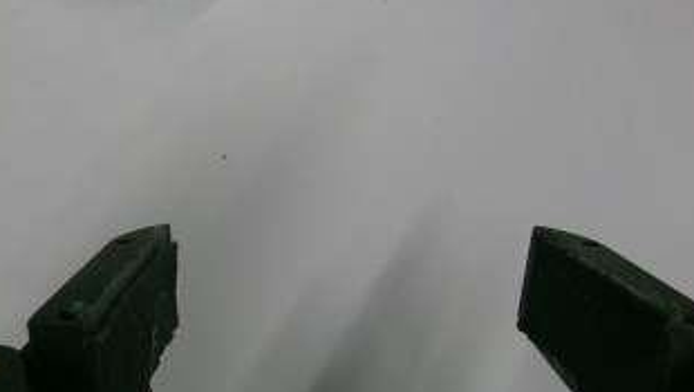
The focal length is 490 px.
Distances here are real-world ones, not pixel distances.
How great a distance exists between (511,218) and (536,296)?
7.3 cm

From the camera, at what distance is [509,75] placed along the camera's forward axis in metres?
0.194

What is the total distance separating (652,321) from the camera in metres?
0.071

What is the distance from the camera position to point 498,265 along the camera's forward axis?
0.157 meters

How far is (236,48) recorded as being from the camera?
0.609 ft

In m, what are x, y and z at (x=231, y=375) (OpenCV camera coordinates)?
(-0.033, 0.051, 0.132)

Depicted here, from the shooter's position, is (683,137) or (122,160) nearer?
(122,160)

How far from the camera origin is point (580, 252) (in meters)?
0.087

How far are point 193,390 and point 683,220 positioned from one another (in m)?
0.169

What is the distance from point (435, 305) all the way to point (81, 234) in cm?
11.2

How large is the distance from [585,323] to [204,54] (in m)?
0.155

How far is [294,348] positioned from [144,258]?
0.070 meters

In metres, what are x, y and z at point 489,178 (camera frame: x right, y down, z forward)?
(0.048, -0.006, 0.172)

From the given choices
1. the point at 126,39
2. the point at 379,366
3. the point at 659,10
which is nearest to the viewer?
the point at 379,366

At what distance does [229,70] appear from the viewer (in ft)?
0.592

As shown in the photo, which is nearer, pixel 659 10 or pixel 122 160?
pixel 122 160

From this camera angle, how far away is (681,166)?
184 mm

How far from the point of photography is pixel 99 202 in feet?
0.497

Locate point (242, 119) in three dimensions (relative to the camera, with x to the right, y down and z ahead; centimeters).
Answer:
(-3.7, -2.7, 17.1)

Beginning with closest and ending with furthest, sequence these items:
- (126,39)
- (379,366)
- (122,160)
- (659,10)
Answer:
(379,366)
(122,160)
(126,39)
(659,10)

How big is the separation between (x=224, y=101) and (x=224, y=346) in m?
0.086

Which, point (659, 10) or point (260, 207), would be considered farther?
point (659, 10)

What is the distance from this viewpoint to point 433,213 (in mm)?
163
